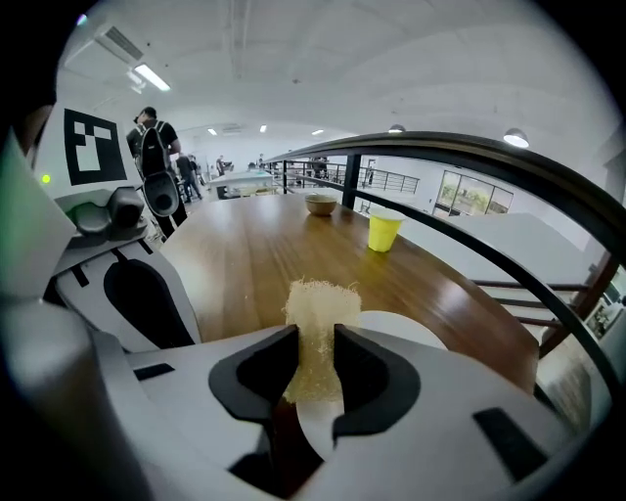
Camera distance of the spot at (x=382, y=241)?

It's roughly 0.289 m from the lens.

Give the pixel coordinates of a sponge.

(x=320, y=308)

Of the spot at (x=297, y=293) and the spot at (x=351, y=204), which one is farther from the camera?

The spot at (x=351, y=204) is the more distant one.

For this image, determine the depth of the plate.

Maybe 0.137 m.

